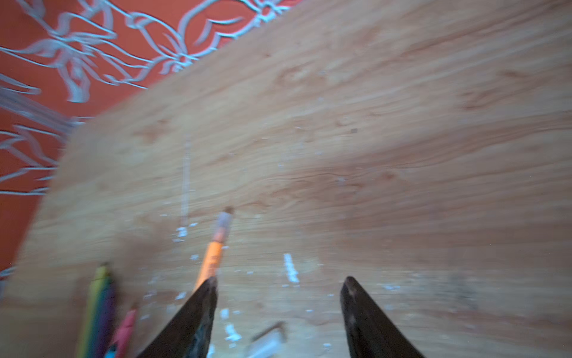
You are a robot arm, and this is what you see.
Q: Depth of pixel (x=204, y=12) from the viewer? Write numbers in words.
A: four hundred nine millimetres
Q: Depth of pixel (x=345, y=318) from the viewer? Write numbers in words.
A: ninety-one millimetres
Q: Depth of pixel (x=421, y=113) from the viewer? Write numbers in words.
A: two hundred ten millimetres
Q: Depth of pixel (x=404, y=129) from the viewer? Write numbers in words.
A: two hundred twelve millimetres
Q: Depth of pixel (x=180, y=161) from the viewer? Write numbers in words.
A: three hundred fifty-four millimetres
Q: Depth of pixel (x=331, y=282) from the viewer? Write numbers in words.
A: one hundred ninety-one millimetres
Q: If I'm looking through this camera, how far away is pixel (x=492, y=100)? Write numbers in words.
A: one hundred eighty-seven millimetres
